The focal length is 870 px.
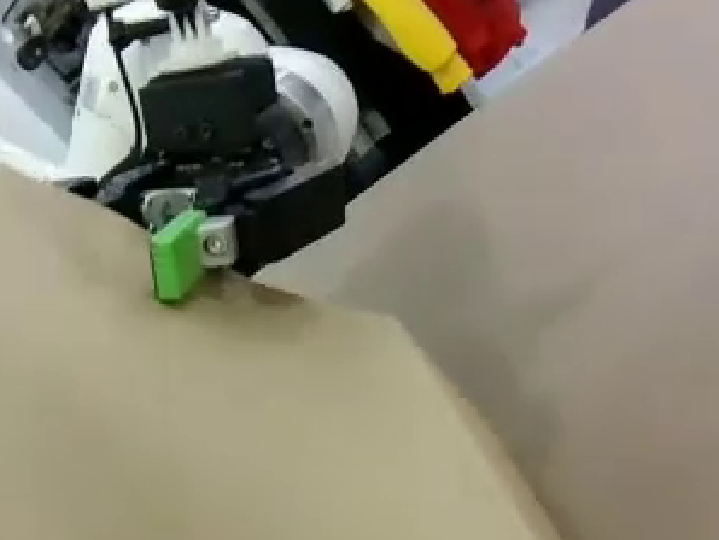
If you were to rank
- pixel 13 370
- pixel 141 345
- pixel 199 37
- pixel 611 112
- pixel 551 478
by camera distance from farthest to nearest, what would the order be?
1. pixel 611 112
2. pixel 199 37
3. pixel 551 478
4. pixel 141 345
5. pixel 13 370

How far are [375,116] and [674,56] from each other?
122.0 centimetres

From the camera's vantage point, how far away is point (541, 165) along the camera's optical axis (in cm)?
61.0

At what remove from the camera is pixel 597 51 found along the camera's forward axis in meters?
0.70

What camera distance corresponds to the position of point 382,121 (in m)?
1.79

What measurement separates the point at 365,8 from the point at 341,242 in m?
1.05

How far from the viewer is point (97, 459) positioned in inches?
7.53

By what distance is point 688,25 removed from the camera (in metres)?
0.62

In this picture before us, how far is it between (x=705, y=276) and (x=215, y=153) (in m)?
0.24

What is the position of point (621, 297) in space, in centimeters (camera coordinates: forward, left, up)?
(43.1, -13.2, -1.1)

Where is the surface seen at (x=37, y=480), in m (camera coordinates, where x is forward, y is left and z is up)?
(0.173, 0.068, -0.044)

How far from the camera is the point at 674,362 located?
367 mm

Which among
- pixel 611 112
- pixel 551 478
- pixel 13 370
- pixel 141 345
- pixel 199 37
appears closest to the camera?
pixel 13 370

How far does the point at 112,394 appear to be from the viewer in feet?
0.71

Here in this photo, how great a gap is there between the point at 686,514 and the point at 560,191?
294 mm

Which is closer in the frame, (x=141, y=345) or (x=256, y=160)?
(x=141, y=345)

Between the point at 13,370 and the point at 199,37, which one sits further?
the point at 199,37

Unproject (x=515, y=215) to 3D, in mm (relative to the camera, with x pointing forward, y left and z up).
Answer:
(576, -103, 37)

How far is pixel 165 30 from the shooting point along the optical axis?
414mm

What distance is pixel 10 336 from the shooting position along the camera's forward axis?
0.21 m

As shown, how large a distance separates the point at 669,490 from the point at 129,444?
0.691 ft

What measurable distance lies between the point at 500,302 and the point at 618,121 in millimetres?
173

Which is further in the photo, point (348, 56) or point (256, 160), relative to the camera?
point (348, 56)
